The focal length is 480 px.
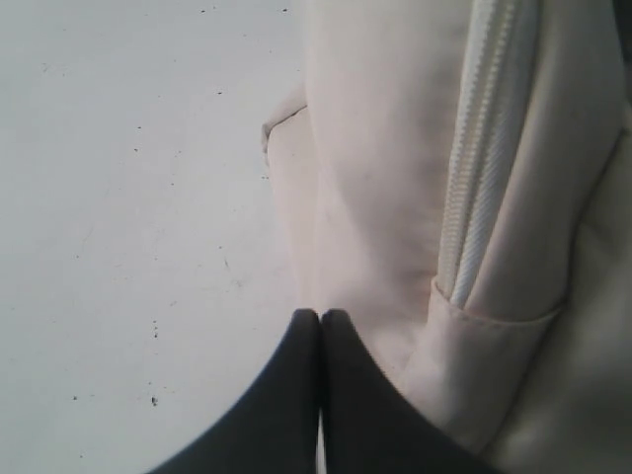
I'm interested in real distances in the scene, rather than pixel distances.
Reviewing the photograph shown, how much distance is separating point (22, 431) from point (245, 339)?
0.313ft

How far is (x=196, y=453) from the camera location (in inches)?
2.47

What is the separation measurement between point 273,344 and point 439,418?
0.10 m

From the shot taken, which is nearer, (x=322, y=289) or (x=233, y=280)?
(x=322, y=289)

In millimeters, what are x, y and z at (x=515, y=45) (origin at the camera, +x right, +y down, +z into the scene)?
(36, -31, 89)

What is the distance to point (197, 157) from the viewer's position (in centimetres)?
30.4

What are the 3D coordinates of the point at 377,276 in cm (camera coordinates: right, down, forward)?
(1.7, 1.7, 13.2)

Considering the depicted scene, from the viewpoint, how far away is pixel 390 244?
123 millimetres

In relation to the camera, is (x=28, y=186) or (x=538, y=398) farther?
(x=28, y=186)

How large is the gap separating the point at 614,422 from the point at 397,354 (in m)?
0.06

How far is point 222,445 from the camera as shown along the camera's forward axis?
65mm

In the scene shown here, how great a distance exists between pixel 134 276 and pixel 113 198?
63mm

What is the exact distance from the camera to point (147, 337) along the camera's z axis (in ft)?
0.73

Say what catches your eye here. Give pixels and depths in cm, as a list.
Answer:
- large cream-beige fabric duffel bag [395, 198]: 11.5 cm
- wide plain white table [128, 198]: 28.5 cm
- pale webbing strap [485, 148]: 9.7 cm

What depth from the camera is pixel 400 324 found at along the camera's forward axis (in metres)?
0.14

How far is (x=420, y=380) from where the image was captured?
13.1 centimetres

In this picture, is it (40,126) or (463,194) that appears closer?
(463,194)

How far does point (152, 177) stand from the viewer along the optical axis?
296mm
